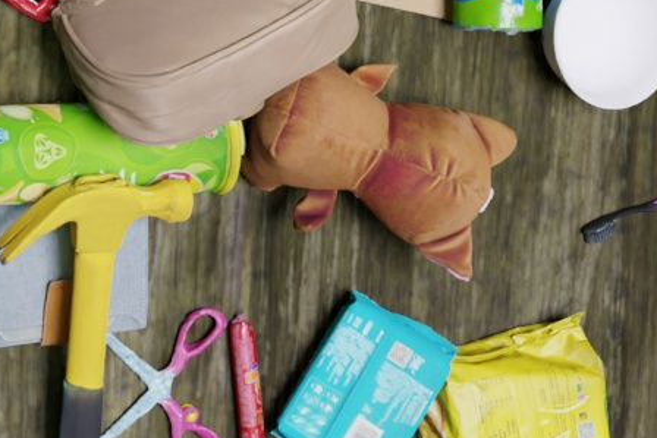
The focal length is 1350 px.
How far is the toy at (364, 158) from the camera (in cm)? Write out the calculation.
Edges: (249, 120), (489, 202)
Physical span ≈ 18.7 cm
Span in pixels = √((489 - 249)² + (202 - 120)²) = 254 px
Distance from the camera = focal length × physical span / span in pixels = 1350 × 18.7 / 254 = 99.4 cm
